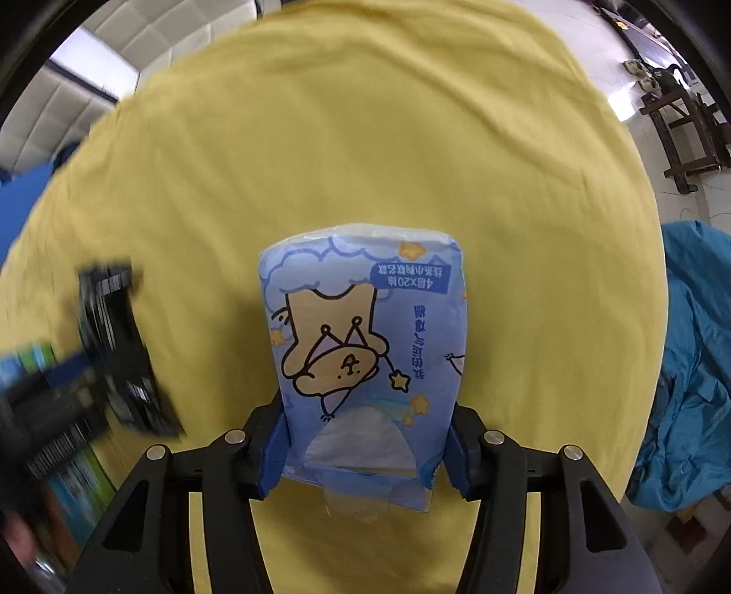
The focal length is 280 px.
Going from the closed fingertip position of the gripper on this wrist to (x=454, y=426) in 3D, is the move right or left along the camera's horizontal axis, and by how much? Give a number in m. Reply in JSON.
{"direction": "right", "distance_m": 0.030}

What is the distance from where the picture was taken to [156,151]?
10.5 cm

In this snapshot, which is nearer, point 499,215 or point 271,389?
point 499,215

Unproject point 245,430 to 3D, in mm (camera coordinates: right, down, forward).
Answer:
(-39, 40, 82)

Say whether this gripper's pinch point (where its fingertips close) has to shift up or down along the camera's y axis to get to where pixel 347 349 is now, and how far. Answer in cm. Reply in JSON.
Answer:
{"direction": "up", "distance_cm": 2.5}

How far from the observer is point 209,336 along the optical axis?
4.63 inches

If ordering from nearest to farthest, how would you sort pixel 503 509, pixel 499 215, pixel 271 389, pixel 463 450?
pixel 503 509 → pixel 463 450 → pixel 499 215 → pixel 271 389

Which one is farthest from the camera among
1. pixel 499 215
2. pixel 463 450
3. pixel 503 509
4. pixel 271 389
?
pixel 271 389

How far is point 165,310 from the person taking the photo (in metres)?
0.119

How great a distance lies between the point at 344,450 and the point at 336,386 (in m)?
0.026

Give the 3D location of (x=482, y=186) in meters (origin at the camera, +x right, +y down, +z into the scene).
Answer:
(0.046, -0.047, 0.094)

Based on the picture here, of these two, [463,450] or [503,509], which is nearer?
[503,509]

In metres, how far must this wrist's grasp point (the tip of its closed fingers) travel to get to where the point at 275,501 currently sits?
0.092

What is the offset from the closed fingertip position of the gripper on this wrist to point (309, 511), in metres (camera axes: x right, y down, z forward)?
(-0.031, 0.082, 0.002)

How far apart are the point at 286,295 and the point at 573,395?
0.433 feet

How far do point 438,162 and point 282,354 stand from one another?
0.291 feet

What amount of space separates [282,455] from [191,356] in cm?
7.3

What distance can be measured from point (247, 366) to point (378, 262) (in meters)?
0.080

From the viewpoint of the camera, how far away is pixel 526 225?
0.094 m

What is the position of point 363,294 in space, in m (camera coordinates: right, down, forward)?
(0.001, -0.004, 0.077)

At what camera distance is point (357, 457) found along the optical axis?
0.090m

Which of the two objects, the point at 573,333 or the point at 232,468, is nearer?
the point at 232,468

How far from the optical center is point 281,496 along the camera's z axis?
0.429 ft

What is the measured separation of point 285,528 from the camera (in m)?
0.135

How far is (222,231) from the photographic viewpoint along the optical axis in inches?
4.28

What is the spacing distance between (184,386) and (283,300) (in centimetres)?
9.5

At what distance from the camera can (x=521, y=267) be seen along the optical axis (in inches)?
3.81
